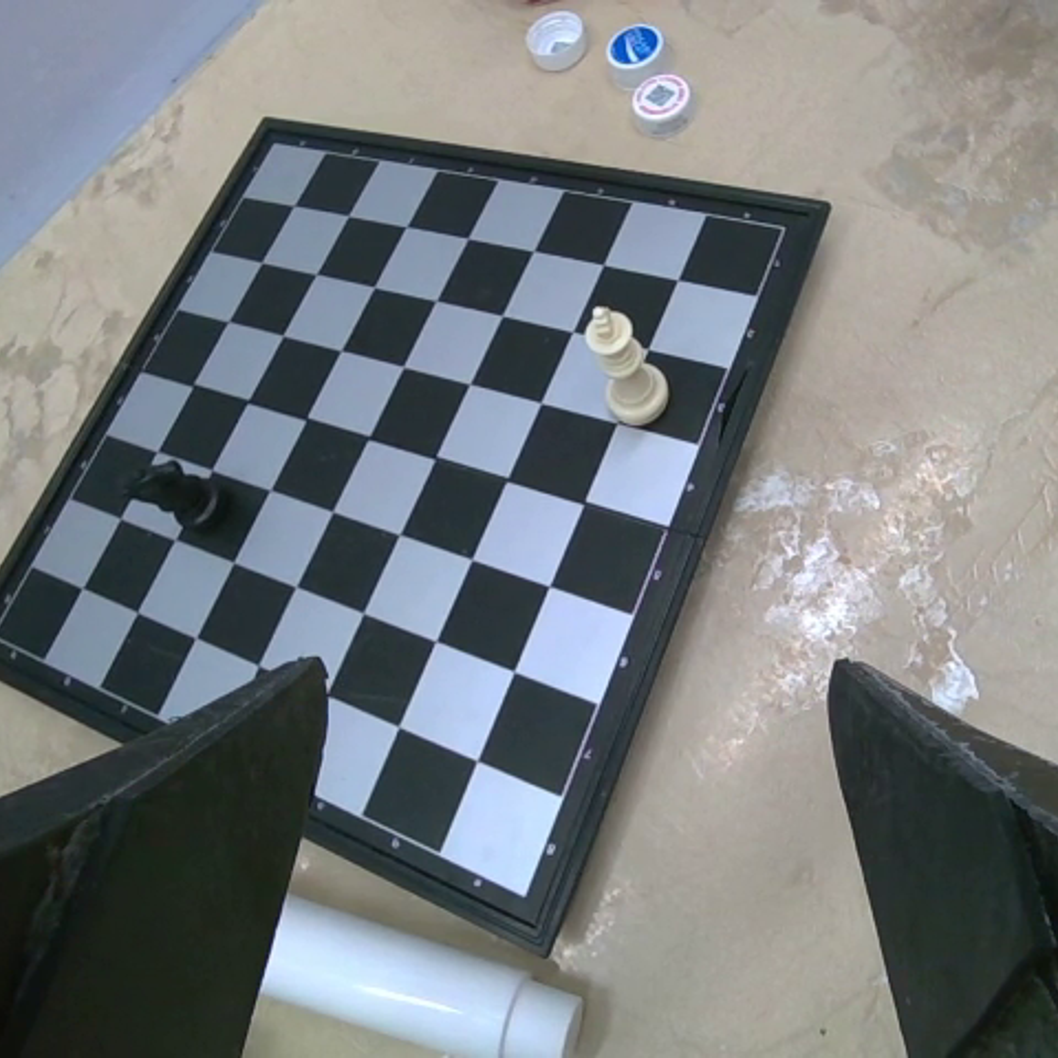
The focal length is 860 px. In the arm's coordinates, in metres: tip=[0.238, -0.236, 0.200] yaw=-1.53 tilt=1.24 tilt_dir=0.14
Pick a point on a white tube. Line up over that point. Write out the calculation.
White tube: pixel (380, 979)
Going straight down, the gripper lands at: (727, 785)
Error right in the picture ≈ -0.117 m
Error up in the picture ≈ -0.063 m
Picture right, in the arm's axes = (cos(yaw), sin(yaw)) = (cos(-1.53), sin(-1.53)) = (0.041, -0.999)
Picture up, in the arm's axes = (-sin(yaw), cos(yaw)) = (0.999, 0.041)
Move = error right × picture right + error up × picture up = -0.117 × (0.041, -0.999) + (-0.063) × (0.999, 0.041) = (-0.068, 0.114) m
New position = tip + move = (0.238, -0.236) + (-0.068, 0.114) = (0.170, -0.122) m
Distance to move = √((-0.068)² + 0.114²) = 0.133 m
Lined up already (within 0.02 m)? 0.133 ≥ 0.02, so no
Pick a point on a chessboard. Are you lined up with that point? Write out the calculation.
Chessboard: pixel (360, 358)
Going straight down, the gripper lands at: (727, 785)
Error right in the picture ≈ -0.154 m
Error up in the picture ≈ 0.190 m
Picture right, in the arm's axes = (cos(yaw), sin(yaw)) = (cos(-1.53), sin(-1.53)) = (0.041, -0.999)
Picture up, in the arm's axes = (-sin(yaw), cos(yaw)) = (0.999, 0.041)
Move = error right × picture right + error up × picture up = -0.154 × (0.041, -0.999) + 0.190 × (0.999, 0.041) = (0.183, 0.162) m
New position = tip + move = (0.238, -0.236) + (0.183, 0.162) = (0.421, -0.074) m
Distance to move = √(0.183² + 0.162²) = 0.244 m
Lined up (within 0.02 m)? 0.244 ≥ 0.02, so no
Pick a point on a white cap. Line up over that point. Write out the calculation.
White cap: pixel (556, 42)
Going straight down, the gripper lands at: (727, 785)
Error right in the picture ≈ -0.070 m
Error up in the picture ≈ 0.381 m
Picture right, in the arm's axes = (cos(yaw), sin(yaw)) = (cos(-1.53), sin(-1.53)) = (0.041, -0.999)
Picture up, in the arm's axes = (-sin(yaw), cos(yaw)) = (0.999, 0.041)
Move = error right × picture right + error up × picture up = -0.070 × (0.041, -0.999) + 0.381 × (0.999, 0.041) = (0.378, 0.086) m
New position = tip + move = (0.238, -0.236) + (0.378, 0.086) = (0.616, -0.150) m
Distance to move = √(0.378² + 0.086²) = 0.388 m
Lined up already (within 0.02 m)? 0.388 ≥ 0.02, so no
